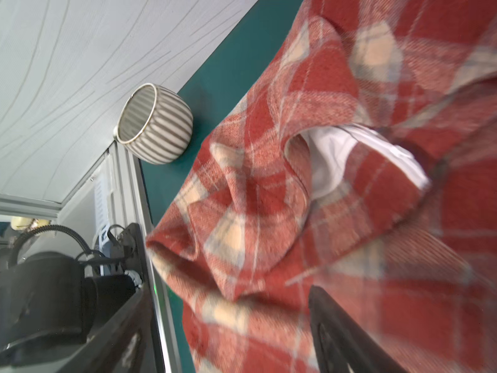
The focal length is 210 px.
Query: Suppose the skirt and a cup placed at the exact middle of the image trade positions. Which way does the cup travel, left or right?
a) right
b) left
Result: a) right
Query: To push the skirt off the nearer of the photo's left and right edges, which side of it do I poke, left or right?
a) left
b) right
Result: a) left
